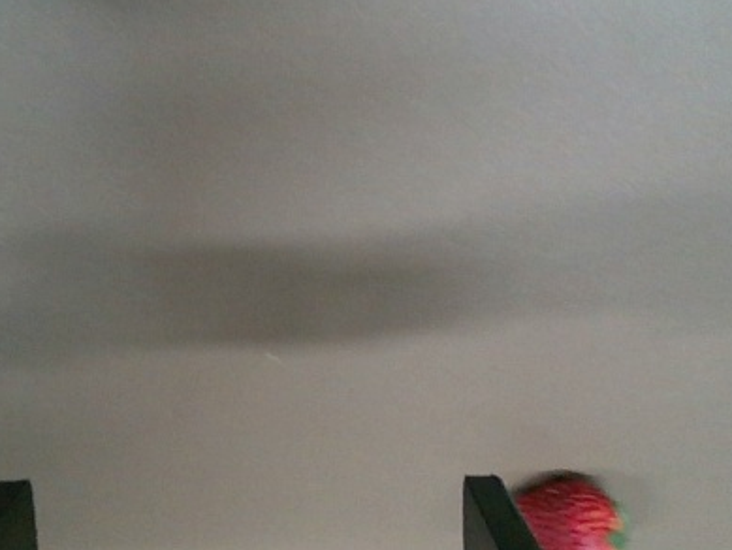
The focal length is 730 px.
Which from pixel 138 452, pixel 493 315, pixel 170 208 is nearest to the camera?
pixel 170 208

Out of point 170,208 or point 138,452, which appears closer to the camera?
point 170,208

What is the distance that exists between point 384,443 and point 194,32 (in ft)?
0.504

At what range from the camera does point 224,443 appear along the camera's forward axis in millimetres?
262

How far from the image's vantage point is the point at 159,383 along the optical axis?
248 mm

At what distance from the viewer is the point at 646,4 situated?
19.1 centimetres

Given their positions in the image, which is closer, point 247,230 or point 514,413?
point 247,230

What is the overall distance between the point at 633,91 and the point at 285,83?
95 millimetres

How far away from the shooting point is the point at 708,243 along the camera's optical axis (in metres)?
0.227

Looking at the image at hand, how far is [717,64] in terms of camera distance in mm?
199

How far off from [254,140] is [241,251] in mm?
37

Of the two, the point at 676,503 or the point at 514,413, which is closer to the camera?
the point at 514,413

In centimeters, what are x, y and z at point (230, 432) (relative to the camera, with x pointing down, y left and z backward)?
(5.6, 4.9, -26.0)

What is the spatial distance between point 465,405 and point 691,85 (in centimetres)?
12.2

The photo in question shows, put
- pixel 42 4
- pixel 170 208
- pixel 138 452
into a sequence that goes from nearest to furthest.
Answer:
pixel 42 4
pixel 170 208
pixel 138 452

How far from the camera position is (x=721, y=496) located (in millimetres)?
278

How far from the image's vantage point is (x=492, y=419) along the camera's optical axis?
0.259 meters

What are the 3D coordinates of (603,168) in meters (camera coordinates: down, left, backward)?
(-0.031, -0.067, -0.213)

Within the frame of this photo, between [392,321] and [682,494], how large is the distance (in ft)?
0.423

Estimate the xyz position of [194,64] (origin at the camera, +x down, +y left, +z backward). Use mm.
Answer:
(-58, 47, -194)

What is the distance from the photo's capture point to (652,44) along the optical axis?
19.6cm

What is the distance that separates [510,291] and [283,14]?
10.9 cm

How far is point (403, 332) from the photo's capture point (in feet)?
0.787
